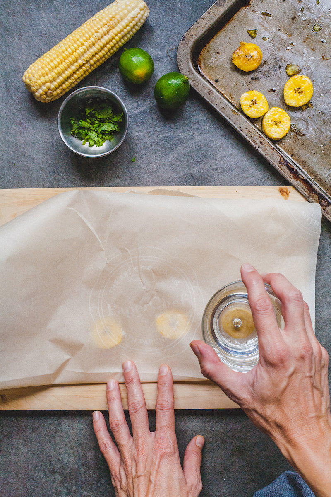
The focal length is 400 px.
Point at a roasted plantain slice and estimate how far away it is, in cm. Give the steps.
Position in the image: (276, 123)
Edge pixels: (274, 139), (278, 107)
Size in pixels = √((278 − 274)² + (139 − 107)²) = 32 px
Actual size ≈ 3.5 cm
Depth = focal length × actual size ÷ size in pixels = 400 × 3.5 ÷ 32 = 43.8 cm
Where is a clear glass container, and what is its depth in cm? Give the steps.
Position in the image: (234, 326)
Edge pixels: (234, 281), (234, 370)
Size in pixels = 370 − 281 = 89 px
Actual size ≈ 8.4 cm
Depth = focal length × actual size ÷ size in pixels = 400 × 8.4 ÷ 89 = 37.8 cm
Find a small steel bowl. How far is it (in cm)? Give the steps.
Position in the image: (75, 108)
Edge pixels: (78, 89), (103, 155)
Size in pixels = √((103 − 78)² + (155 − 89)²) = 71 px
Actual size ≈ 7.3 cm
Depth = focal length × actual size ÷ size in pixels = 400 × 7.3 ÷ 71 = 41.1 cm
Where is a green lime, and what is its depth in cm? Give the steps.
Position in the image: (171, 90)
Edge pixels: (159, 105), (183, 75)
Size in pixels = √((183 − 159)² + (105 − 75)²) = 38 px
Actual size ≈ 3.9 cm
Depth = focal length × actual size ÷ size in pixels = 400 × 3.9 ÷ 38 = 41.1 cm
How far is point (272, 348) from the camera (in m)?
0.307
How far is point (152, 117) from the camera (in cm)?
44.5
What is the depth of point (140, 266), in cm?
39.9
